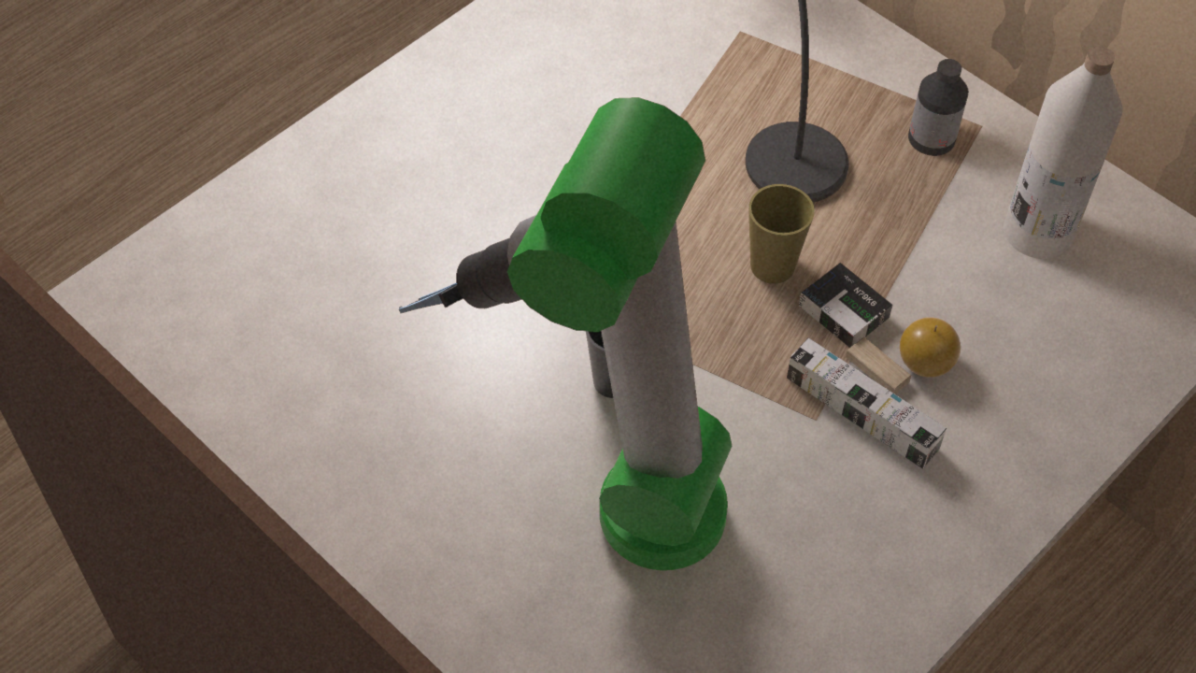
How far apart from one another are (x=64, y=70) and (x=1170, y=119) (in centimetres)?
216.8

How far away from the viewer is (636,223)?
142.2 centimetres

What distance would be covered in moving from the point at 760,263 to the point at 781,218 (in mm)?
63

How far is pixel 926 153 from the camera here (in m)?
2.223

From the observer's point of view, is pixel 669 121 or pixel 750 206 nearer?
pixel 669 121

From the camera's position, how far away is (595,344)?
6.277 feet

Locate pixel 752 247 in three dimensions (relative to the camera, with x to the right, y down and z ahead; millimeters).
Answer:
(186, -107, 2063)

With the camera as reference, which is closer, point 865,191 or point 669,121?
point 669,121

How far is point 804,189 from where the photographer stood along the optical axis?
216.5cm

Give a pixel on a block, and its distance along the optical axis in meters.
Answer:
(878,365), 2.012 meters

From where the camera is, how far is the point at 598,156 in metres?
1.443

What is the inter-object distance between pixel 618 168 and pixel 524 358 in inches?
24.90

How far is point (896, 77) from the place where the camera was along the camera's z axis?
2305 millimetres

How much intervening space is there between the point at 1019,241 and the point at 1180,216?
22.4cm

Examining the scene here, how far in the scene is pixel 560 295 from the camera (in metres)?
1.508

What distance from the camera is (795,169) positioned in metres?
2.183

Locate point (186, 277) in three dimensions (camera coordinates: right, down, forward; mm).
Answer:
(-504, -73, 2096)

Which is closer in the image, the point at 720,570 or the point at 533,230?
the point at 533,230
